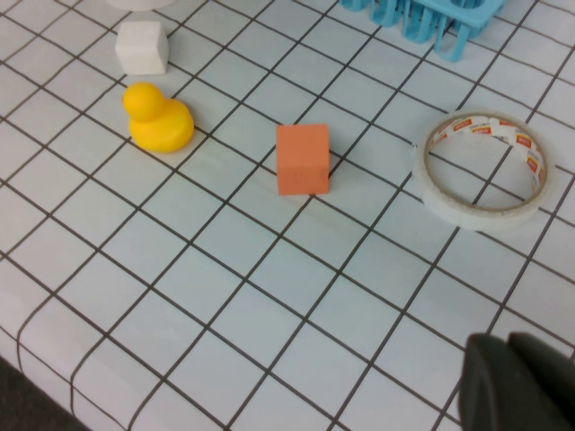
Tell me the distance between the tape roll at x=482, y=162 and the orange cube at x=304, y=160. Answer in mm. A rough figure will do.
139 mm.

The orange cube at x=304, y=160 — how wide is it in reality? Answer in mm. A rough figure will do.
36 mm.

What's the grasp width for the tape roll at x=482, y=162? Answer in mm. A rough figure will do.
91 mm.

